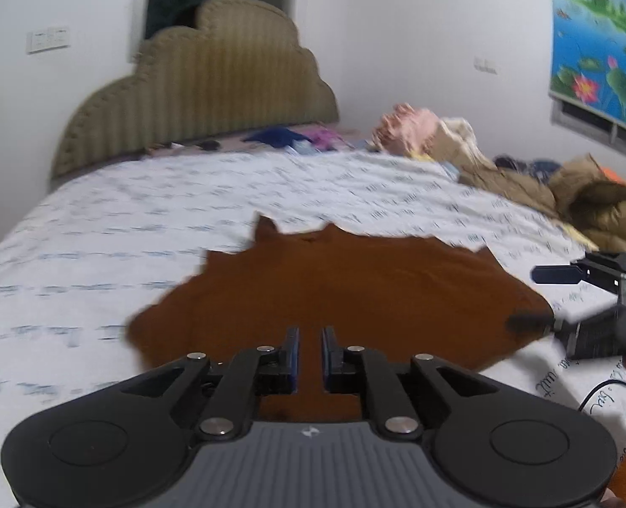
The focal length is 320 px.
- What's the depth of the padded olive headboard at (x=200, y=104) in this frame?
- 127 cm
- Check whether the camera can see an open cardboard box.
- no
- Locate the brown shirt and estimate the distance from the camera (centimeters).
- (x=343, y=289), 33 cm
